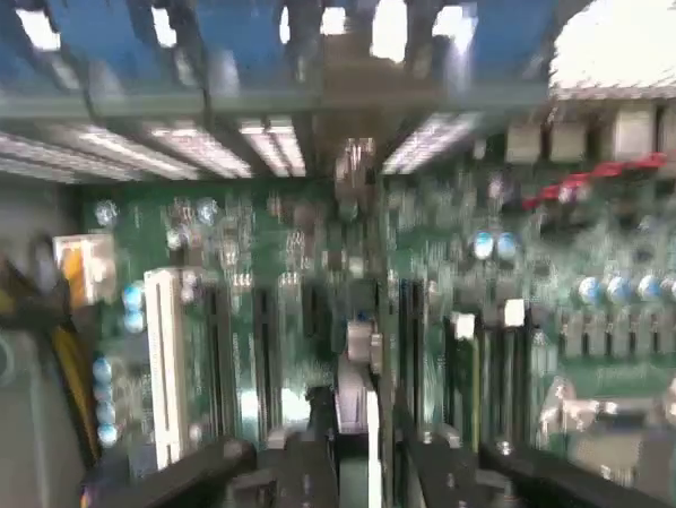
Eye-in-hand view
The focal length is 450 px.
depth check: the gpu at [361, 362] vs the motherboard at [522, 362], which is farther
motherboard
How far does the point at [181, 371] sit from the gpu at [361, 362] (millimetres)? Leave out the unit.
88
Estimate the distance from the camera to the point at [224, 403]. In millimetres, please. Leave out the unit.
191
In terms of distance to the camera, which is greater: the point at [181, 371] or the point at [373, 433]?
point at [181, 371]
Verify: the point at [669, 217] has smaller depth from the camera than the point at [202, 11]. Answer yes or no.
no
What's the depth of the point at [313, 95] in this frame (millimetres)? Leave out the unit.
81
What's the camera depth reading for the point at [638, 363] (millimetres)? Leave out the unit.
195
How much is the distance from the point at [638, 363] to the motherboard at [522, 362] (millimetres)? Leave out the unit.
54
